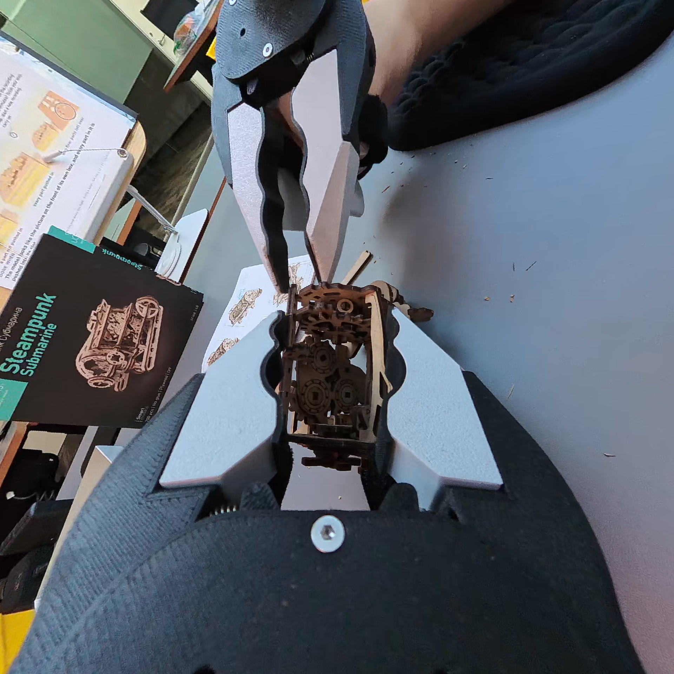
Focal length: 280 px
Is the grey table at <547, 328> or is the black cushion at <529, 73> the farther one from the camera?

That would be the black cushion.

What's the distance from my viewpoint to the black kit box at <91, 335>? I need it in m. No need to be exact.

The black kit box at <91, 335> sits about 0.32 meters away.

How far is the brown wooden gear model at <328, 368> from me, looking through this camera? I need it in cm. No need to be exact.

The depth is 15 centimeters.

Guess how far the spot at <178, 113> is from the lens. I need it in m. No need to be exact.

Depth: 4.07 meters.

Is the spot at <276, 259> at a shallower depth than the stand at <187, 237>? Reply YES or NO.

YES

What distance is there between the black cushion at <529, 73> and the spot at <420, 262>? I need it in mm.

I'd say 127 millimeters.

